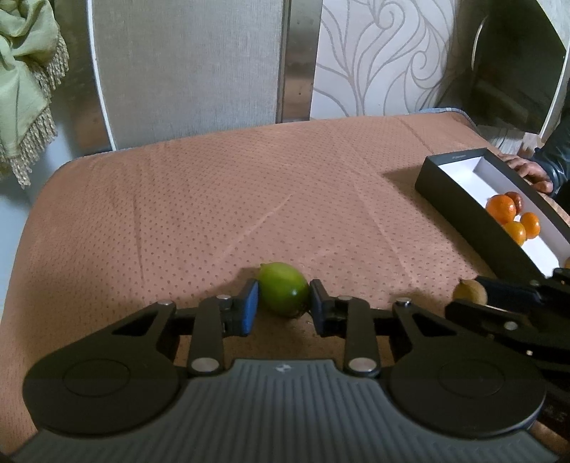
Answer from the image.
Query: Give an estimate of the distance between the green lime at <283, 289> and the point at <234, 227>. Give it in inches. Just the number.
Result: 3.5
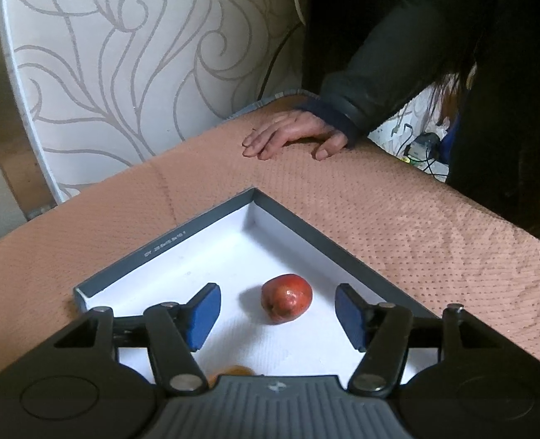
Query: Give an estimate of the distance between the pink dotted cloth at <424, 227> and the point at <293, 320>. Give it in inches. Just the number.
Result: 6.9
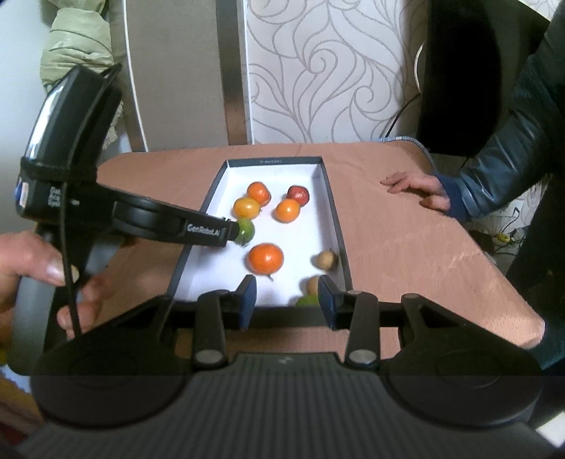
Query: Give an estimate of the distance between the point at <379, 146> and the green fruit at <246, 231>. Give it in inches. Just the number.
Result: 17.7
